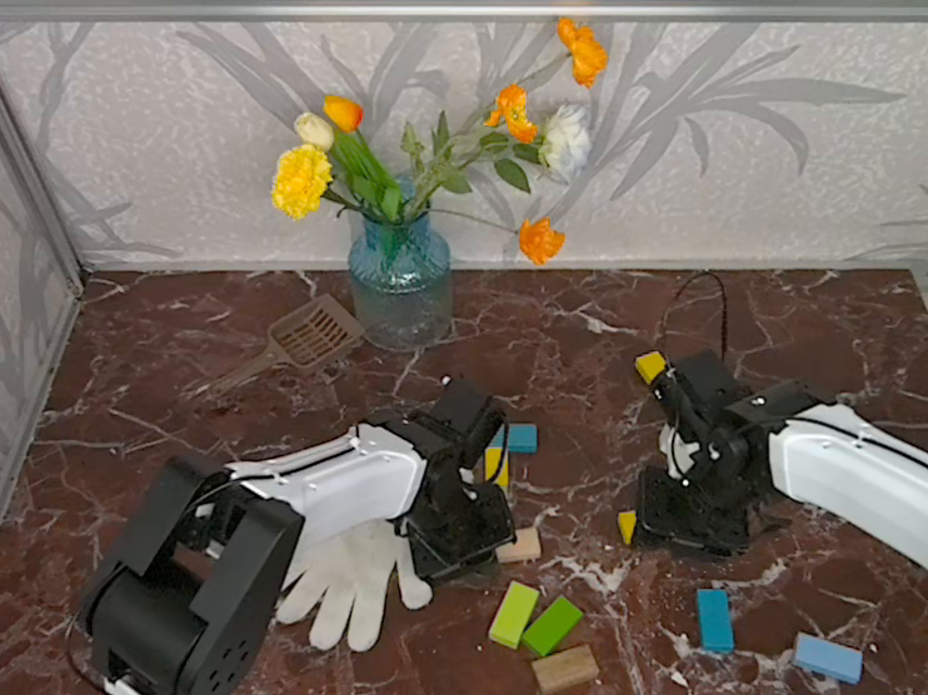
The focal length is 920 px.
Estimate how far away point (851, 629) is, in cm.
92.0
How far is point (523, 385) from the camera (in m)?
1.12
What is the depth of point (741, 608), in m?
0.93
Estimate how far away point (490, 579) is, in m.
0.90
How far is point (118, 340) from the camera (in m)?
1.17
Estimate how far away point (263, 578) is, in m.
0.52
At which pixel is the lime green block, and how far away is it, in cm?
(518, 603), 92.5 cm
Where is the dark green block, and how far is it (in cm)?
(550, 630), 90.7 cm
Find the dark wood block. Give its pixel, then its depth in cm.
(573, 666), 88.2 cm
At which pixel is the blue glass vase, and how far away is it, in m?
(404, 306), 1.065 m
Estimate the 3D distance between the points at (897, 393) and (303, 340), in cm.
73.0
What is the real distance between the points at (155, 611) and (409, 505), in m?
0.23
